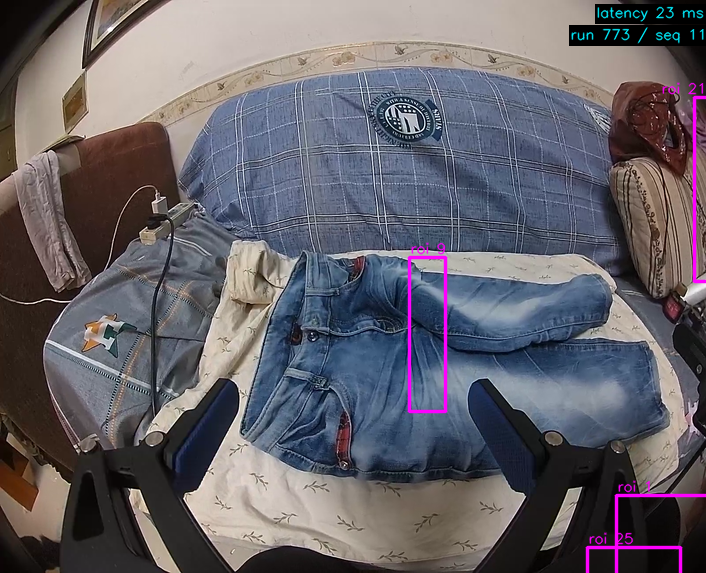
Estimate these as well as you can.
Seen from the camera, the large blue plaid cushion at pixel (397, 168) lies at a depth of 502 millimeters.
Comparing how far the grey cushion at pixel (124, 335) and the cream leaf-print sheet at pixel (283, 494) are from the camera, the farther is the grey cushion.
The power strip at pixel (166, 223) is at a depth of 511 millimeters.
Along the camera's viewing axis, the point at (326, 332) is 377 millimeters out.
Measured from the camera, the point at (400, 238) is 545 millimeters away.
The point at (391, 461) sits 214 millimeters from the camera.
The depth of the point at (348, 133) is 492 millimeters.
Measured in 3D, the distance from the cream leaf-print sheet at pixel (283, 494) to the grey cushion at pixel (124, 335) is 318 millimeters.
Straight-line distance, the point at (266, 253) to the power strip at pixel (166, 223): 297 millimeters.
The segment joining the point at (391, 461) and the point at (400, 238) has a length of 437 millimeters.
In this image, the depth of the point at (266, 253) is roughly 483 millimeters.
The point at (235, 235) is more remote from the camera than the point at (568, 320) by 277 millimeters.
